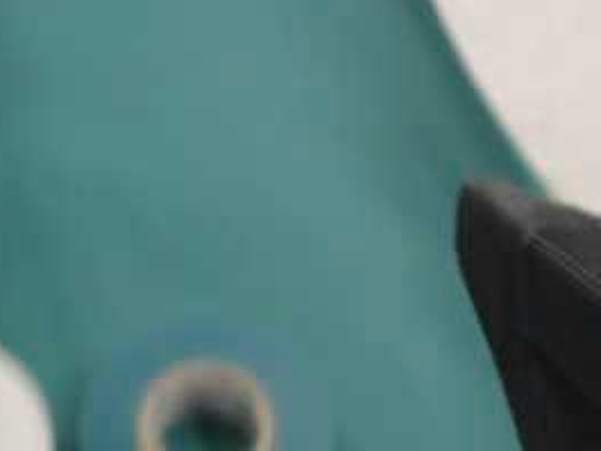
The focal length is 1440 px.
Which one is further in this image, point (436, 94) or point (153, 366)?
point (436, 94)

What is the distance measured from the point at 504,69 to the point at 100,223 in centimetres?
118.4

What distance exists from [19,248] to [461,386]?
0.142m

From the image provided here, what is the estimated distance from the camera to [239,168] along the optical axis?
47.8 cm

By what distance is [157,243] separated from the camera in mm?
456

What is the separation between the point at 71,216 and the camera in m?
0.460

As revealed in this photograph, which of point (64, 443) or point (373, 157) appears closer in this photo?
point (64, 443)

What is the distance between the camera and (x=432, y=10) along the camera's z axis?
0.531 meters

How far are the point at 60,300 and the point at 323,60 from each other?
13.6cm

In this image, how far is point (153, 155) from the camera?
47.8 centimetres

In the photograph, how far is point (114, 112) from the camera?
487 mm

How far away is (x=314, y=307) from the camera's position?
17.65 inches

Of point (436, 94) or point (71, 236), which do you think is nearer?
point (71, 236)

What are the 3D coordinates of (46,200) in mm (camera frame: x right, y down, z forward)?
(-82, -8, 462)

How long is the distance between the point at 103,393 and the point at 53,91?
0.126 m

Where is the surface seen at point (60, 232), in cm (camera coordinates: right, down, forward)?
(-7.6, 0.2, 45.6)

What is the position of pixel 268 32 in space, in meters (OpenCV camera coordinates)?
(-0.011, -0.069, 0.517)

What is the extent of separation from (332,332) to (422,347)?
0.028 meters

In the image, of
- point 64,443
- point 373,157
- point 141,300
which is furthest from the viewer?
point 373,157

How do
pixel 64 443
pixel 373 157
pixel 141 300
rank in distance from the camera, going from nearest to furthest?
1. pixel 64 443
2. pixel 141 300
3. pixel 373 157

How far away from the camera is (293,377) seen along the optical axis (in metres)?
0.414

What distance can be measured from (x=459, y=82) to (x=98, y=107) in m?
0.127

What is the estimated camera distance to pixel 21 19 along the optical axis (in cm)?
50.9
